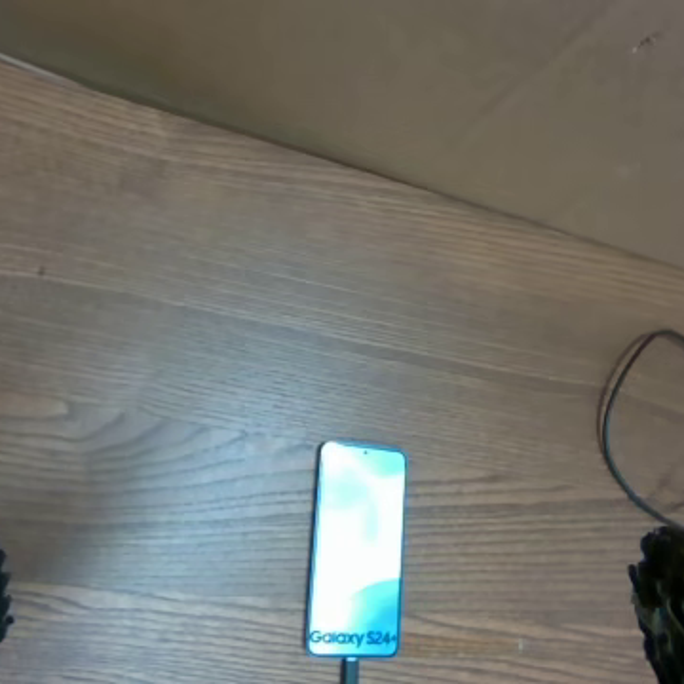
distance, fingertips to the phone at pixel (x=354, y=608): 41 centimetres
